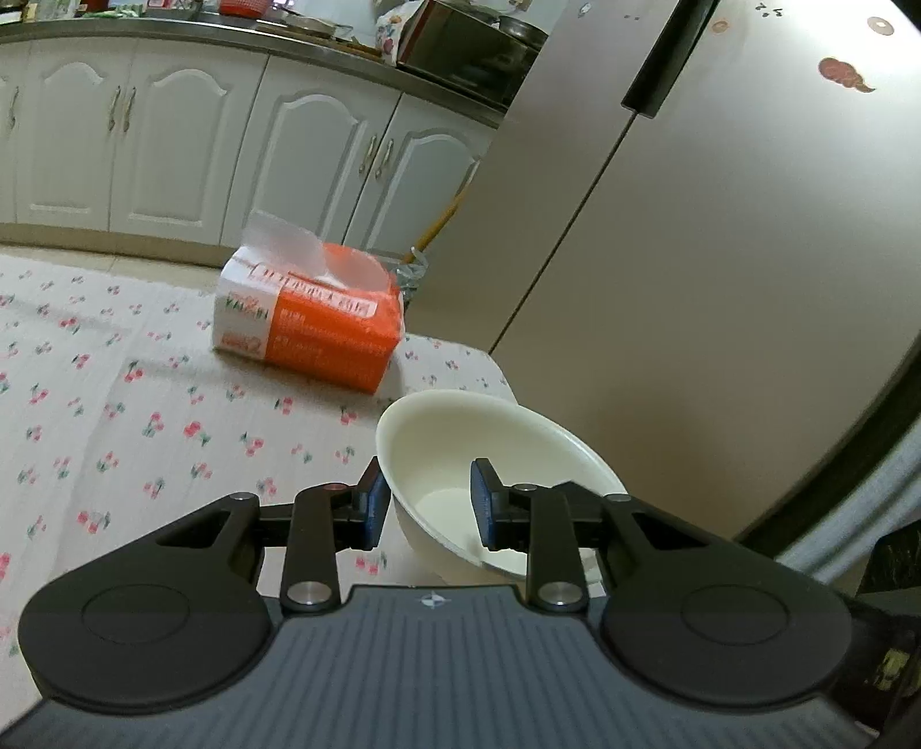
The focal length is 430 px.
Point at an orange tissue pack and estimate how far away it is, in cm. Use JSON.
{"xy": [311, 323], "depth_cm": 22.6}
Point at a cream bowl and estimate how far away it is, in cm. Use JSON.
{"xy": [461, 438], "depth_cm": 17.4}
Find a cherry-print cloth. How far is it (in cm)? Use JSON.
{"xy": [115, 404], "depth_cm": 17.6}
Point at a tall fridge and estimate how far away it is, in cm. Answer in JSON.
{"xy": [720, 260], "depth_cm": 35.6}
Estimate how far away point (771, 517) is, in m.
0.274
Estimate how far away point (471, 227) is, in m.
0.817
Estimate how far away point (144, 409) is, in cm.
18.4
